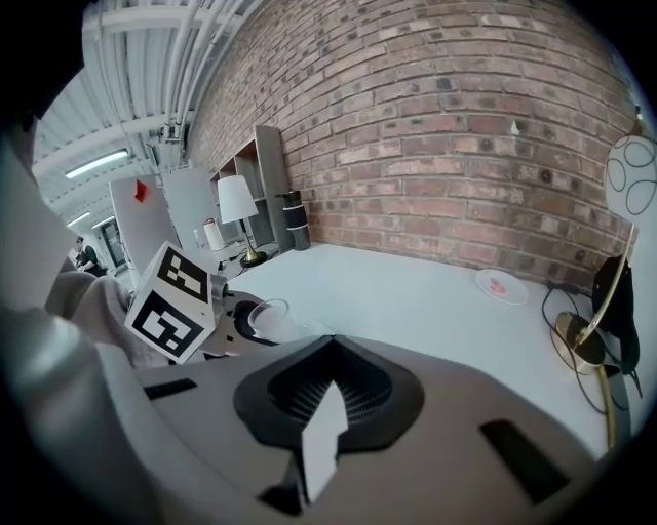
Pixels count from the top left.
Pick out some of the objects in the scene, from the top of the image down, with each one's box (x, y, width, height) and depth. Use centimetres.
- wooden shelf: [210, 125, 84, 128], 55.2 cm
- white lampshade lamp: [217, 175, 50, 93], 52.3 cm
- black bottle: [277, 191, 33, 60], 60.2 cm
- white paper roll: [203, 219, 22, 32], 93.8 cm

